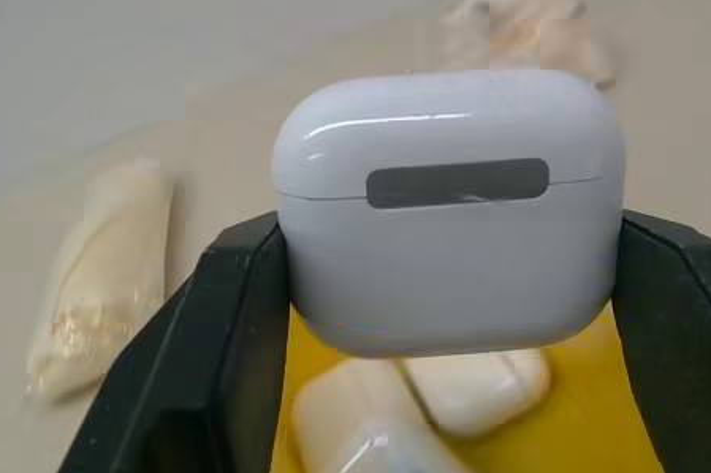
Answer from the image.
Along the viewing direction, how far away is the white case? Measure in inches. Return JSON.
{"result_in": 3.3}

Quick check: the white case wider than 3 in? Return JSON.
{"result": false}

